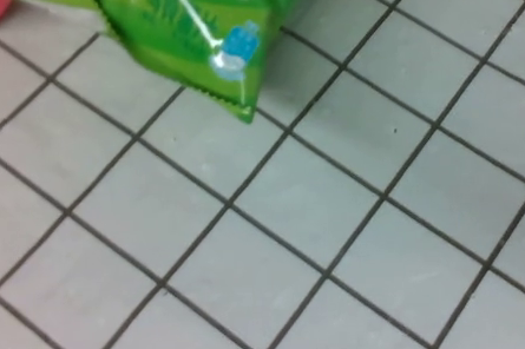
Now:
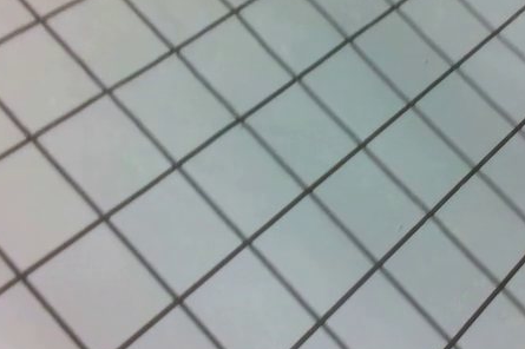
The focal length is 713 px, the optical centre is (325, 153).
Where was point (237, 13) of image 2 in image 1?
[140, 138]
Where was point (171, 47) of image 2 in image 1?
[63, 210]
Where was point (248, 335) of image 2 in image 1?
out of view
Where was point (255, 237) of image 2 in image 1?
out of view
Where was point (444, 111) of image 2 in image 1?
[430, 191]
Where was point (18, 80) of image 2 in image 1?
out of view
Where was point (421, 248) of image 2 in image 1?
out of view
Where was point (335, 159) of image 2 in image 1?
[294, 302]
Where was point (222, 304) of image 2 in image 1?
out of view
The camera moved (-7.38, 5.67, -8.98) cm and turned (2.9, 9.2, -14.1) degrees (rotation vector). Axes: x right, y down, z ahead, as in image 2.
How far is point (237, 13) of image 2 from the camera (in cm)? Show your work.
Same point in image 1: (140, 138)
Lens distortion: small
Corrected for the turn = (140, 138) rotated by (-2.9, -9.2, 14.1) degrees = (18, 112)
Shift in x = 18 − 237 = -219 px
Pixels from centre = 18 − 325 = -307 px
Depth = (focal length × move right − pixels from centre × move ahead) ÷ shift = (713 × (-7.38) − (-307) × (-8.98)) ÷ (-219) = (-5261.94 − 2756.86) ÷ (-219) = -8018.8 ÷ (-219) = 36.6 cm
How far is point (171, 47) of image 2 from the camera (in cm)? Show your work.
Same point in image 1: (63, 210)
Lens distortion: small
Corrected for the turn = (63, 210) rotated by (-2.9, -9.2, 14.1) degrees = (-88, 166)
Shift in x = -88 − 171 = -259 px
Pixels from centre = -88 − 325 = -413 px
Depth = (focal length × move right − pixels from centre × move ahead) ÷ shift = (713 × (-7.38) − (-413) × (-8.98)) ÷ (-259) = (-5261.94 − 3708.74) ÷ (-259) = -8970.68 ÷ (-259) = 34.6 cm
